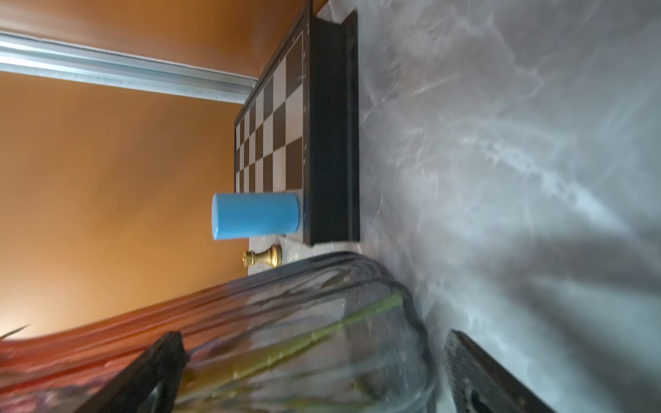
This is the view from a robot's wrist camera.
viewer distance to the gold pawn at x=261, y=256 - 34cm
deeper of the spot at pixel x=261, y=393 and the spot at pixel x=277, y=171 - the spot at pixel x=277, y=171
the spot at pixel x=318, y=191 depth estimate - 19cm
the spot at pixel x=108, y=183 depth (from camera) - 46cm
